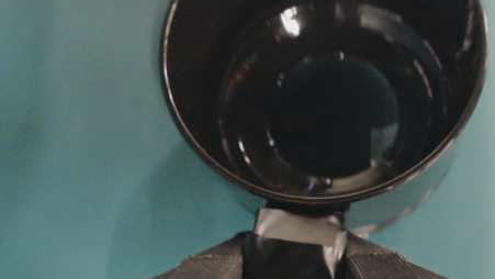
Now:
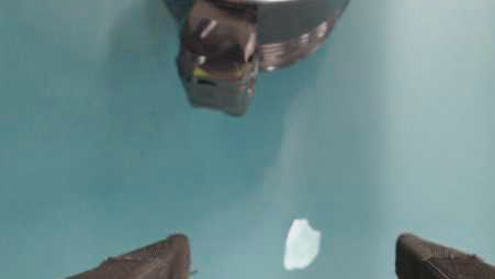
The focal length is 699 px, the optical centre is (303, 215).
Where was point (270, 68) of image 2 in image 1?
hidden
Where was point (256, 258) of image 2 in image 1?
out of view
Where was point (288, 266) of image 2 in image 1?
out of view
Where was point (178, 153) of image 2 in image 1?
out of view
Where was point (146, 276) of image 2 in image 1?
on the gripper
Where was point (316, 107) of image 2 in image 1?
out of view
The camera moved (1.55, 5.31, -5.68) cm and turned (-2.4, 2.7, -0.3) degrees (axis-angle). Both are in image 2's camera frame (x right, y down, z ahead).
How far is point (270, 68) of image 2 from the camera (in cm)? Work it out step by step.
In image 1: hidden, so can't triangulate
Depth by eye ~ 25.8 cm
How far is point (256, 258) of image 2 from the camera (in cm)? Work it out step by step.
In image 1: out of view, so can't triangulate
Depth by eye ~ 25.2 cm
